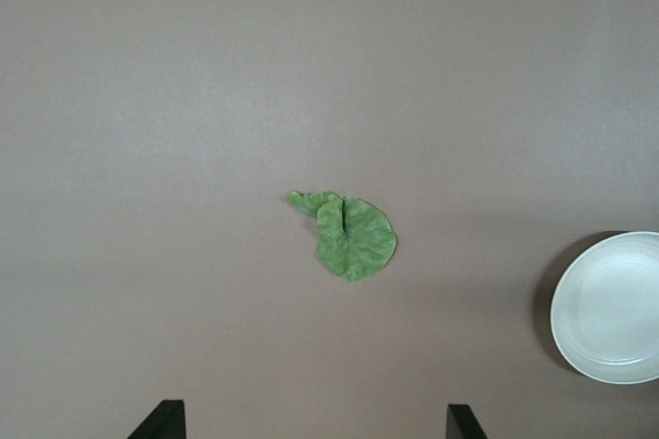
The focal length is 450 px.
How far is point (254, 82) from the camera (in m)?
0.539
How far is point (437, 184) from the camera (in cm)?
55.1
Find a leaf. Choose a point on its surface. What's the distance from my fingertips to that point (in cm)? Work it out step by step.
Where the fingertips would meet: at (316, 426), depth: about 16.4 cm
Leaf: at (357, 239), depth: about 56.1 cm
Forward = object depth - fingertip depth = 56.1 - 16.4 = 39.7 cm
Right of the fingertips: about 2.7 cm
Down from the fingertips: about -8.7 cm
Straight-line distance = sqrt(forward^2 + right^2 + down^2) = sqrt(39.7^2 + 2.7^2 + (-8.7)^2) = 40.7 cm
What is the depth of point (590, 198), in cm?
54.3
